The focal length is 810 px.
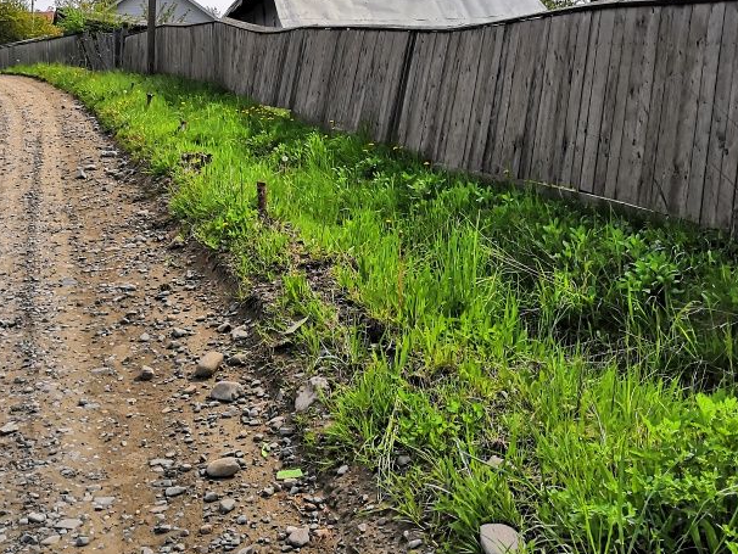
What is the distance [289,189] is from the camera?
6751 mm

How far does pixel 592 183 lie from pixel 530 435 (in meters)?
3.29

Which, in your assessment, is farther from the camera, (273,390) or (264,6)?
(264,6)

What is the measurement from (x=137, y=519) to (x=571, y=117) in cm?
448

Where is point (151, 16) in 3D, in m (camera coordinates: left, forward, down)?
(5.34, 19.10, -6.40)

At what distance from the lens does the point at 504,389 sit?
3533 mm

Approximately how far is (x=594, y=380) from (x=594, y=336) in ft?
2.66

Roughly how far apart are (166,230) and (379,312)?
3.06m

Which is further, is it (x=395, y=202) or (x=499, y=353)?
(x=395, y=202)

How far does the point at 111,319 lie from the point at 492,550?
3.20m

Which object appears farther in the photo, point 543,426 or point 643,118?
point 643,118

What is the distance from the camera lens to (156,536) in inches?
122

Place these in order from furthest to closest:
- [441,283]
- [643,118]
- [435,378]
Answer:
[643,118], [441,283], [435,378]

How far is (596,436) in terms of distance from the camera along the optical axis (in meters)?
3.06

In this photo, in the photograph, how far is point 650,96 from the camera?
5.61 metres

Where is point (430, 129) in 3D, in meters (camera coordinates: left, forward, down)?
(-0.61, 8.00, -1.47)

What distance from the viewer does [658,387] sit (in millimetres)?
3379

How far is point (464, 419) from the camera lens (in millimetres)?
3272

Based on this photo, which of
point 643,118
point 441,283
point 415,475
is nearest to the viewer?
point 415,475

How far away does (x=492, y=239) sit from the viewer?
5.45 meters

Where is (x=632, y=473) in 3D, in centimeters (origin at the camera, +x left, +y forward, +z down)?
(-81, 264, 60)

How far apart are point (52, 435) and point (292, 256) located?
2.02 m

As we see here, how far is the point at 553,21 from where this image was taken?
6.52 meters
